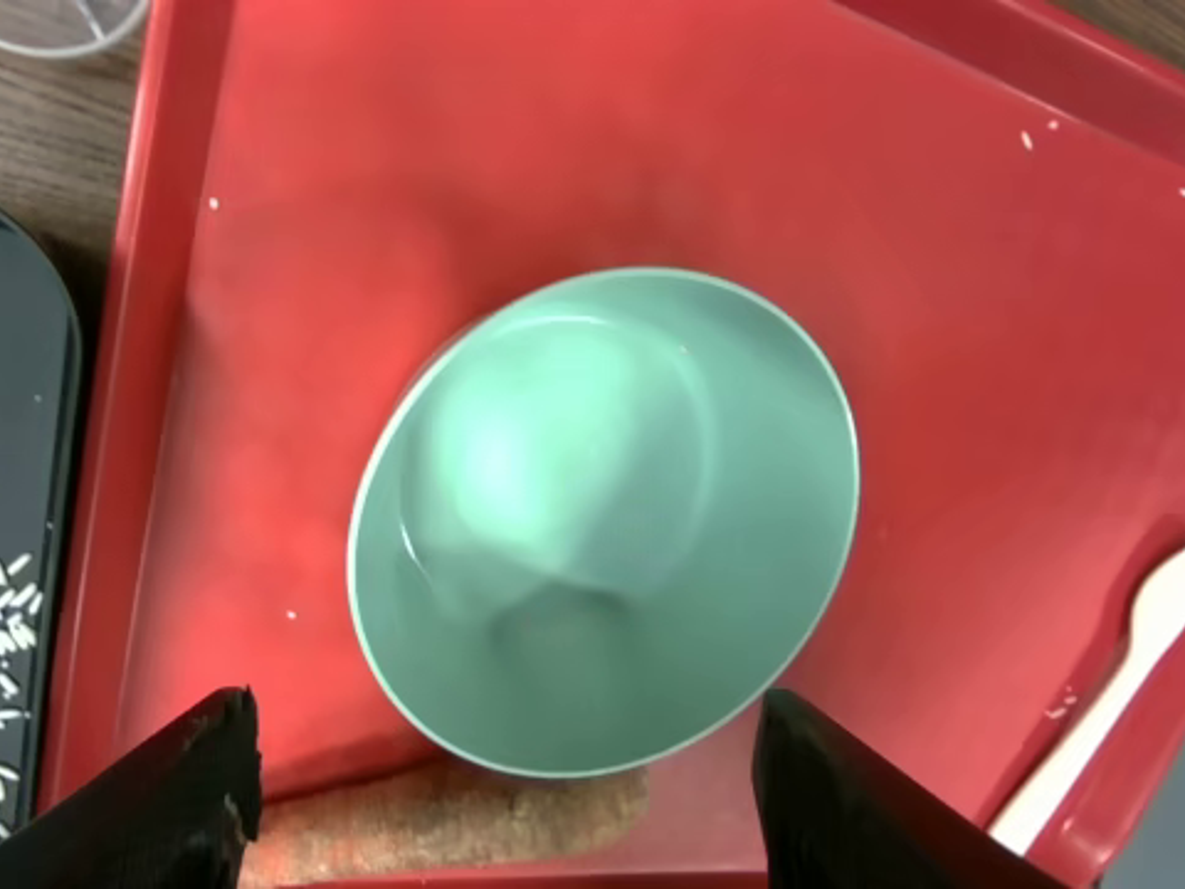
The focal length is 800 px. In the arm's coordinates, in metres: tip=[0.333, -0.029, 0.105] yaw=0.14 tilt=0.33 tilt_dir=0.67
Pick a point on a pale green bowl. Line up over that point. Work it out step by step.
Pale green bowl: at (606, 509)
Spot straight below the gripper: (387, 468)
Error right in the image ≈ 0.062 m
Error up in the image ≈ -0.021 m
Image right, in the arm's axes = (cos(yaw), sin(yaw)) = (cos(0.14), sin(0.14)) = (0.990, 0.140)
Image up, in the arm's axes = (-sin(yaw), cos(yaw)) = (-0.140, 0.990)
Move = error right * image right + error up * image up = 0.062 * (0.990, 0.140) + (-0.021) * (-0.140, 0.990) = (0.064, -0.012) m
Goal = tip + move = (0.333, -0.029) + (0.064, -0.012) = (0.397, -0.041) m
Distance to move = sqrt(0.064^2 + (-0.012)^2) = 0.065 m
Lined up already (within 0.02 m)? 0.065 >= 0.02, so no
